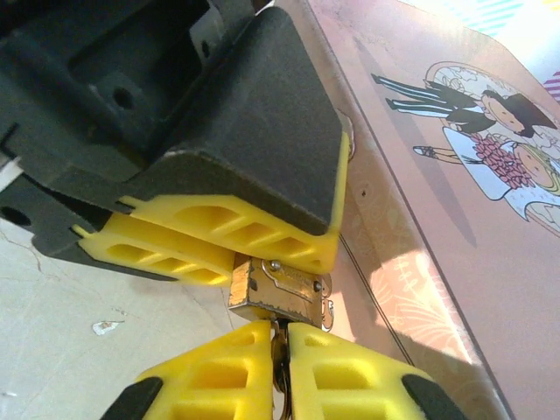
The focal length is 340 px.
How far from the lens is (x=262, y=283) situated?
0.088 m

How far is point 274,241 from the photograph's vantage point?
7.5 cm

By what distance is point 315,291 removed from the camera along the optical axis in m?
0.100

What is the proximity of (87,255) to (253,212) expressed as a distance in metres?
0.044

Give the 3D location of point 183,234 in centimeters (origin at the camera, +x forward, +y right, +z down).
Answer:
(7.9, -2.1, 0.5)

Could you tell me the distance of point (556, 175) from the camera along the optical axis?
156 millimetres

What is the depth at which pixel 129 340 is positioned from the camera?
141 millimetres

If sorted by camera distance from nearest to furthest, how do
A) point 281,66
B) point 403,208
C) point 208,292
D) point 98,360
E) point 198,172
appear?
1. point 198,172
2. point 281,66
3. point 403,208
4. point 98,360
5. point 208,292

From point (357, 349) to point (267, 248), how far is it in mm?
29

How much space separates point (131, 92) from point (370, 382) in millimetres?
66

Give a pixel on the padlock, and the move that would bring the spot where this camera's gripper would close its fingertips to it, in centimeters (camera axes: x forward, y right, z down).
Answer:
[278, 294], offset (-0.3, -0.1, -1.3)

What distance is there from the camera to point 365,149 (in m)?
0.115

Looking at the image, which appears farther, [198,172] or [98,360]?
[98,360]

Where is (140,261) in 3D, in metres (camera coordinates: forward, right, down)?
(0.083, -0.033, 0.012)

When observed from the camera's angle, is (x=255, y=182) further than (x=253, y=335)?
No

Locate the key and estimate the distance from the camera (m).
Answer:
[280,348], 0.087 m

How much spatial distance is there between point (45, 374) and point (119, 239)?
0.307 ft

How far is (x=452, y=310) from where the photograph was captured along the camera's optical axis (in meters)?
0.086

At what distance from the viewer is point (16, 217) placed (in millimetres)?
68
